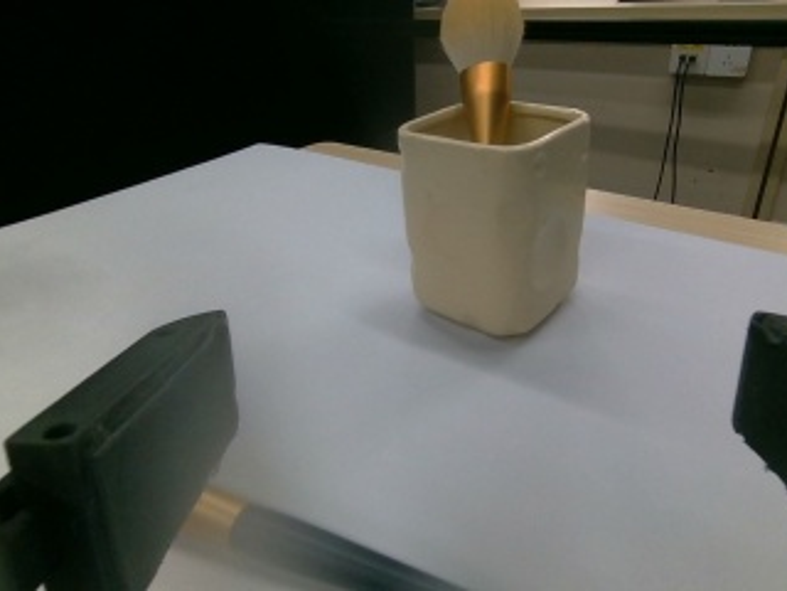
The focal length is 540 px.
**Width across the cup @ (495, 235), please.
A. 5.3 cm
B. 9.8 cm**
B

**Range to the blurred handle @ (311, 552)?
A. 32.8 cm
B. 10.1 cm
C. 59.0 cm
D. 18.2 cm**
D

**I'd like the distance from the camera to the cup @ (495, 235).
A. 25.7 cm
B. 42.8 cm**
A

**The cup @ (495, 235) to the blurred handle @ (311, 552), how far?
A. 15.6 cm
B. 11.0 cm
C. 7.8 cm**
A

